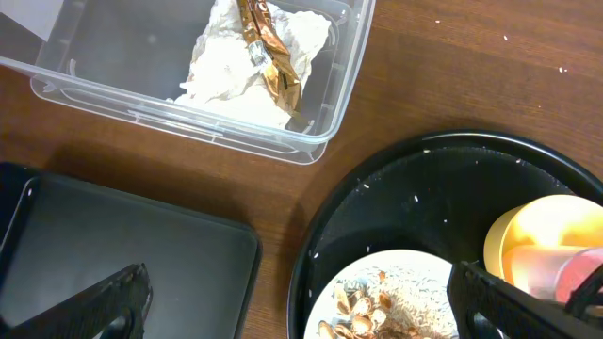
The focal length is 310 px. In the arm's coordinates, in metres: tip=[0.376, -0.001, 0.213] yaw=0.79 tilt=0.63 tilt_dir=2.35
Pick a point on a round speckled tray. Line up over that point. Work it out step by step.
Round speckled tray: at (421, 199)
Where the gripper would land: (299, 240)
Gap right in the picture ≈ 0.127 m
Gap up in the picture ≈ 0.043 m
Picture right, in the arm's axes = (cos(yaw), sin(yaw)) = (cos(0.79), sin(0.79)) = (0.704, 0.710)
Picture up, in the arm's axes = (-sin(yaw), cos(yaw)) = (-0.710, 0.704)
Move = gap right × picture right + gap up × picture up = 0.127 × (0.704, 0.710) + 0.043 × (-0.710, 0.704) = (0.059, 0.120) m
New position = tip + move = (0.376, -0.001) + (0.059, 0.120) = (0.435, 0.119) m
Length of the move = √(0.059² + 0.120²) = 0.134 m
Lined up already (within 0.02 m)? 0.134 ≥ 0.02, so no
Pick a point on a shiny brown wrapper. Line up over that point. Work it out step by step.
Shiny brown wrapper: at (268, 52)
Where the gripper would land: (299, 240)
Gap right in the picture ≈ -0.032 m
Gap up in the picture ≈ 0.180 m
Picture right, in the arm's axes = (cos(yaw), sin(yaw)) = (cos(0.79), sin(0.79)) = (0.704, 0.710)
Picture up, in the arm's axes = (-sin(yaw), cos(yaw)) = (-0.710, 0.704)
Move = gap right × picture right + gap up × picture up = -0.032 × (0.704, 0.710) + 0.180 × (-0.710, 0.704) = (-0.150, 0.104) m
New position = tip + move = (0.376, -0.001) + (-0.150, 0.104) = (0.226, 0.103) m
Length of the move = √((-0.150)² + 0.104²) = 0.183 m
Lined up already (within 0.02 m)? 0.183 ≥ 0.02, so no
